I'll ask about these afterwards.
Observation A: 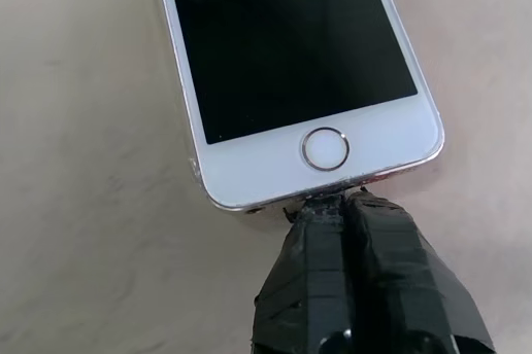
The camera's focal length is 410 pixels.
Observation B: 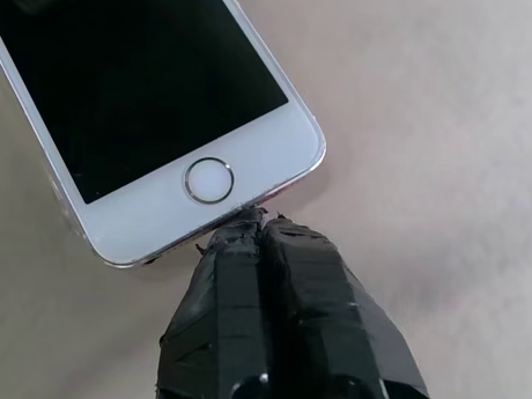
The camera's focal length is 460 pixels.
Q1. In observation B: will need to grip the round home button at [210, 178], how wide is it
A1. 0.011 m

